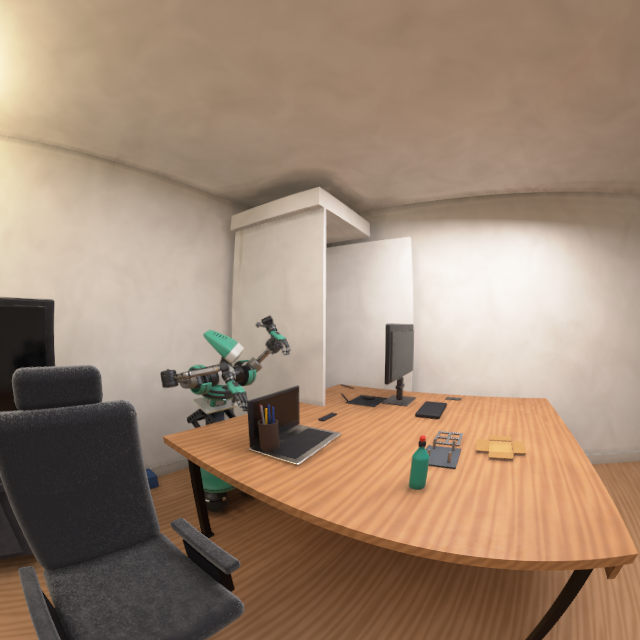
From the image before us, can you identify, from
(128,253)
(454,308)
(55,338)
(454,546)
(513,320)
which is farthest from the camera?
(454,308)

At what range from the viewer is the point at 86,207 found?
1.57 m

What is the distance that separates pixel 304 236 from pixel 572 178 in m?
2.57

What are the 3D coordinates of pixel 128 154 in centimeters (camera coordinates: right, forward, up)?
(-151.0, 165.8, 130.5)

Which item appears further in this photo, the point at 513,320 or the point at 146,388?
the point at 513,320

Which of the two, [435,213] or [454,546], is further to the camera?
[435,213]

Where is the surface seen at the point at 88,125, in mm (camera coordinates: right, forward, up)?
(-1563, 1175, 1314)

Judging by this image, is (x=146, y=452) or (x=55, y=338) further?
(x=146, y=452)

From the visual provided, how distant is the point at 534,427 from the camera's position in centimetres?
135.5

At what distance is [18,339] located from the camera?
917mm

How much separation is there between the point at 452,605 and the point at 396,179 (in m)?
3.09

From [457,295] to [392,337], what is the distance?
43.26 inches

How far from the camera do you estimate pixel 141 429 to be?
1978mm

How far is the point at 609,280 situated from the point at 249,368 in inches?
131.70

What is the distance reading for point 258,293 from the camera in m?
2.57

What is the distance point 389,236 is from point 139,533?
10.493 feet

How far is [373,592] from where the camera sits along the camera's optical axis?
98.8 centimetres

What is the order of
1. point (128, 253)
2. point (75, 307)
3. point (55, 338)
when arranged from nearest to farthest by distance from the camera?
point (55, 338) → point (75, 307) → point (128, 253)

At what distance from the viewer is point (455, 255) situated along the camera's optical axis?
2.62m

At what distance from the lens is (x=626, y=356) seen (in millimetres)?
1599

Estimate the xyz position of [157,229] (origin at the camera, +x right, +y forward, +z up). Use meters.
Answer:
(-1.404, 2.135, 0.782)

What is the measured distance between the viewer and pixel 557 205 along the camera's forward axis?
2.00 metres

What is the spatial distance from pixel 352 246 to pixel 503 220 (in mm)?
1632
